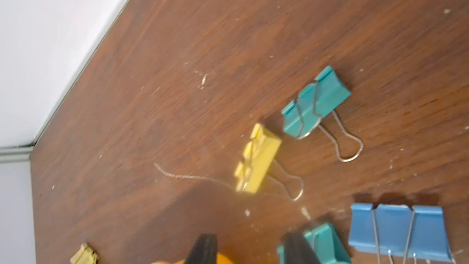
Hey, is the hand aimed at the yellow clip at x=262, y=149 to within about 2.3 cm?
Options: No | Yes
-> No
What is the lateral distance, with direction, from the gripper tips to the teal clip at x=322, y=237?
Options: left: 5.9 cm | right: 5.9 cm
-> right: 5.9 cm
If the hand keeps moving straight where it points, how far until the fingertips are level with the yellow clip at x=262, y=149?
Options: 24.1 cm | 2.5 cm | 11.3 cm | 5.3 cm
-> 11.3 cm
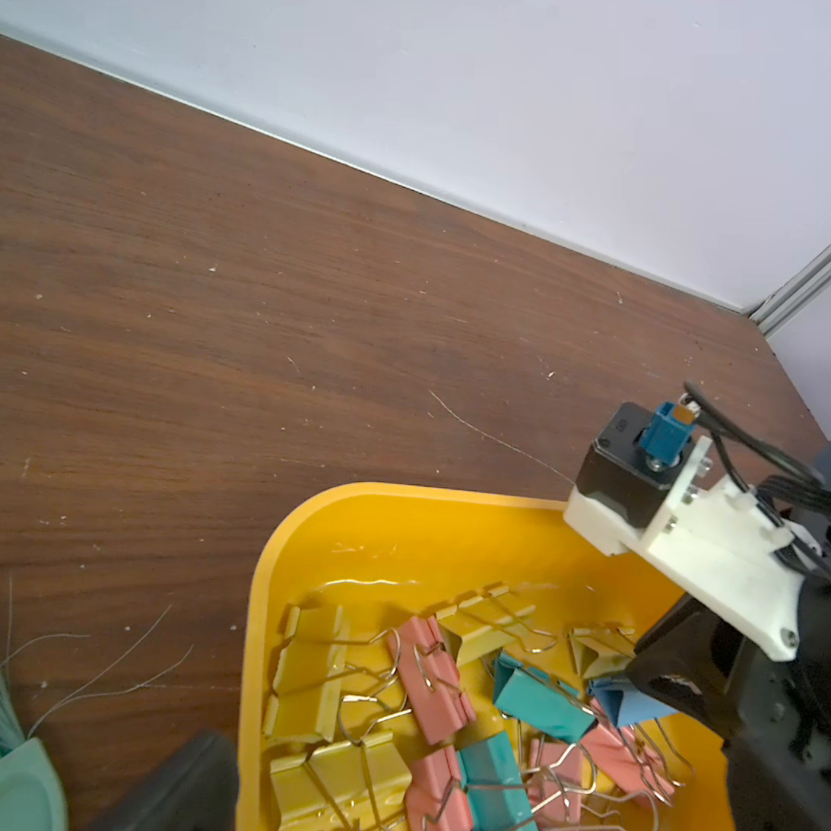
What is the lateral distance, with direction, from the gripper tips to the yellow clip at x=303, y=702?
Options: left: 7.1 cm | right: 7.1 cm
-> left: 7.1 cm
If the hand keeps moving straight where it points, how far until the fingertips are level with the yellow clip at x=303, y=702?
Options: 3.4 cm | 2.2 cm | 8.4 cm | 5.3 cm
-> 8.4 cm
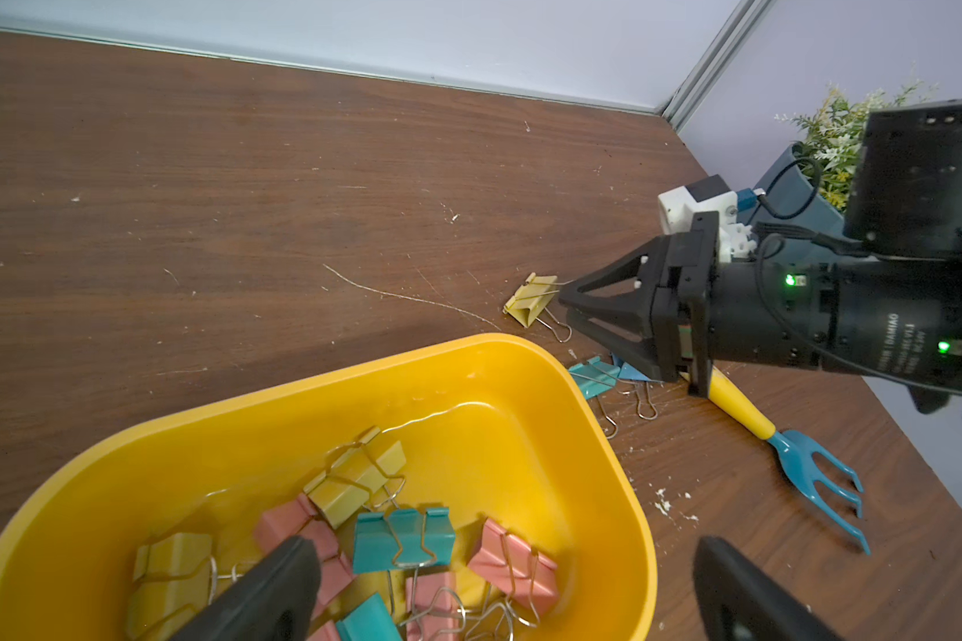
What is the lateral distance, with direction, from the gripper tips to the yellow binder clip at x=524, y=306?
Options: left: 2.1 cm | right: 2.1 cm
-> right: 2.1 cm
If the hand keeps moving straight where it points, how far until the fingertips are level with the teal binder clip at x=404, y=538?
Options: 15.1 cm | 31.5 cm | 3.5 cm | 7.2 cm
-> 7.2 cm
